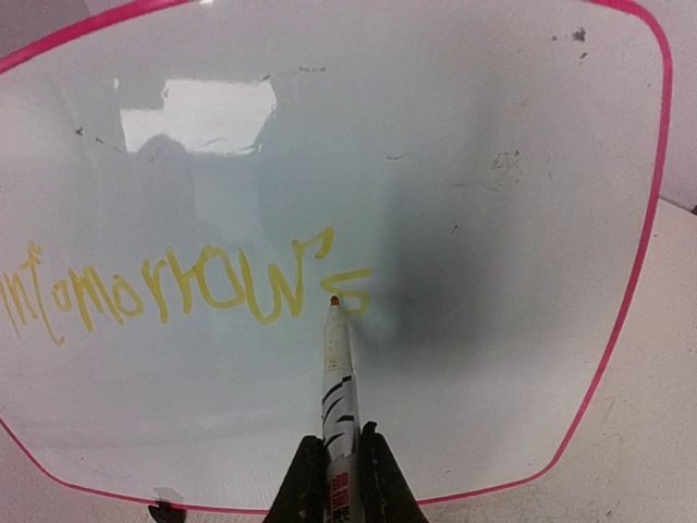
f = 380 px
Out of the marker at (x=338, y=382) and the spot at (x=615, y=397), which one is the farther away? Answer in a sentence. When the marker at (x=338, y=382) and the spot at (x=615, y=397) are compared by camera distance, the farther is the spot at (x=615, y=397).
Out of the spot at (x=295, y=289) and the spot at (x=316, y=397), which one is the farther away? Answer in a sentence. When the spot at (x=295, y=289) and the spot at (x=316, y=397) are compared by camera distance, the farther is the spot at (x=316, y=397).
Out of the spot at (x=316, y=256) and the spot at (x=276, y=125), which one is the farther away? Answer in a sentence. When the spot at (x=316, y=256) and the spot at (x=276, y=125) are compared by camera distance, the farther is the spot at (x=316, y=256).
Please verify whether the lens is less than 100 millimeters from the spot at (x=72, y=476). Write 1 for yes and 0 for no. 0
